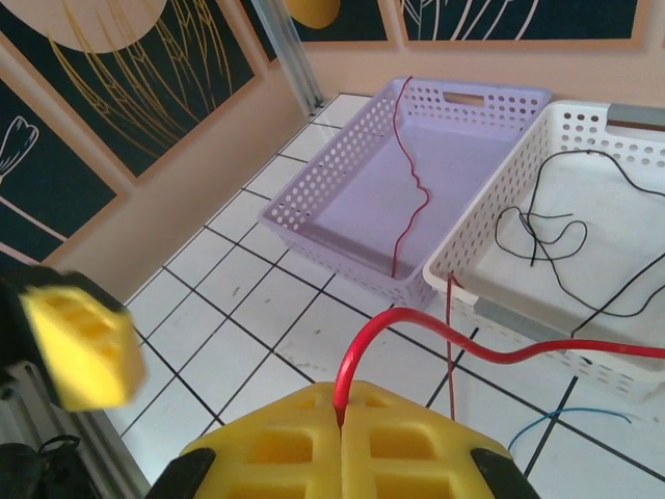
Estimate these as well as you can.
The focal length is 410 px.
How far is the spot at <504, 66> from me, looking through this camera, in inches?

23.2 in

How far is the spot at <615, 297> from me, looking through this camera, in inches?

15.8 in

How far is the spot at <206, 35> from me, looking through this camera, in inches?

28.2 in

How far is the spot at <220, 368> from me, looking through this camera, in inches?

20.8 in

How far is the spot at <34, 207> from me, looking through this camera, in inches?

24.1 in

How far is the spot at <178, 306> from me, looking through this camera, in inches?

24.8 in

